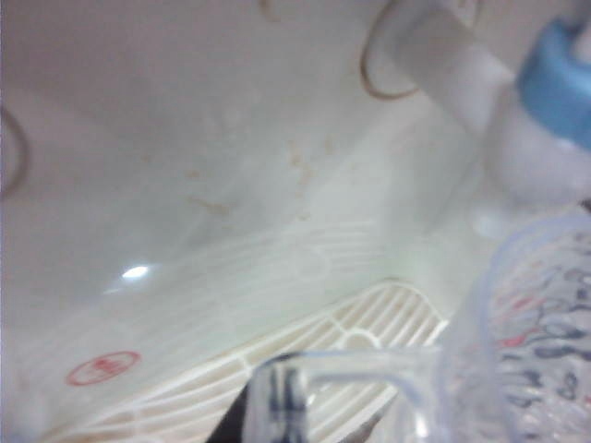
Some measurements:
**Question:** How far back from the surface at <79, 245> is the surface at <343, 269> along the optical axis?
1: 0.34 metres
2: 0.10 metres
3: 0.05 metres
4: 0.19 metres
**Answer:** 2

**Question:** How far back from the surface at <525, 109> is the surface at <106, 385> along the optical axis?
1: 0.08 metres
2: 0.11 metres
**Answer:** 2

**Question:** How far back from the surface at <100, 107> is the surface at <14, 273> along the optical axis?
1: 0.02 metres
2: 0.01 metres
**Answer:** 1

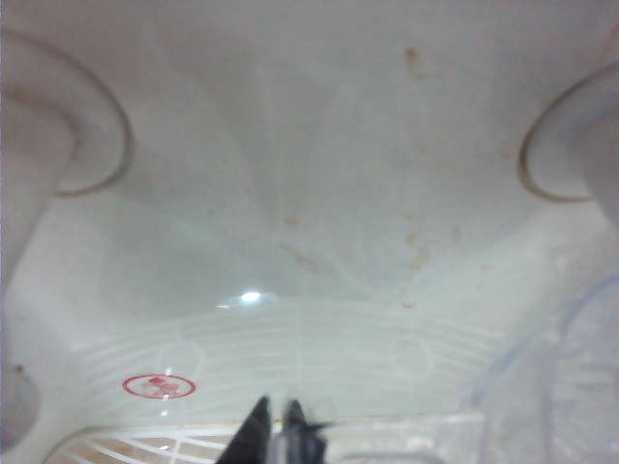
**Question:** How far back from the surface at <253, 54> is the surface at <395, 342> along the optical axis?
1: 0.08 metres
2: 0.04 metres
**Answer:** 1

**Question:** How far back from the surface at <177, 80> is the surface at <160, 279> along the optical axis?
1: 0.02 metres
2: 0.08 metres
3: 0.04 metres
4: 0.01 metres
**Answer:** 3

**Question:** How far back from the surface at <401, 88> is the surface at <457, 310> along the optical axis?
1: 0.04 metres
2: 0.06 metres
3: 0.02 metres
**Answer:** 2

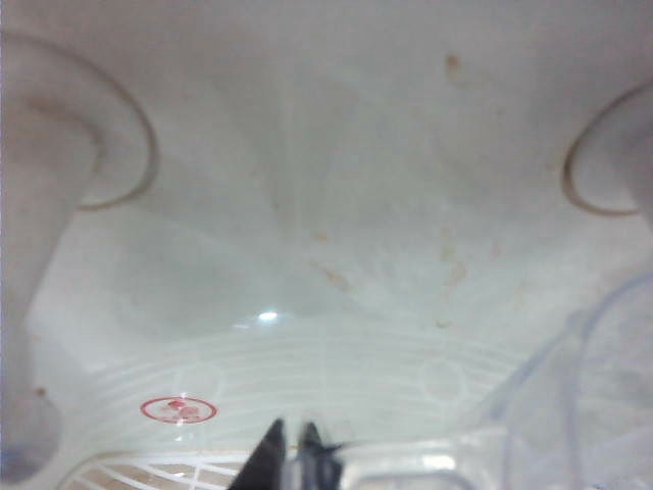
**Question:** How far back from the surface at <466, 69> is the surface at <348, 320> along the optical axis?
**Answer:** 0.05 metres

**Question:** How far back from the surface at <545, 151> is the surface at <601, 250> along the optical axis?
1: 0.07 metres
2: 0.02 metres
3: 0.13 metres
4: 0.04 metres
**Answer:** 2

